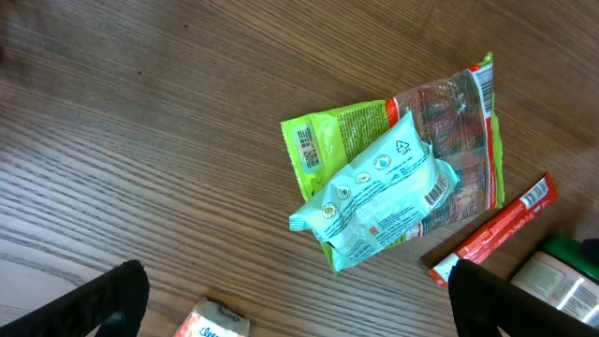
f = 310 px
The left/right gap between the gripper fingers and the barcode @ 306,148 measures 0.005 m to the right.
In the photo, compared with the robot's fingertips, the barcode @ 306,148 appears higher.
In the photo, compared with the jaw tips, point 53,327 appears lower.
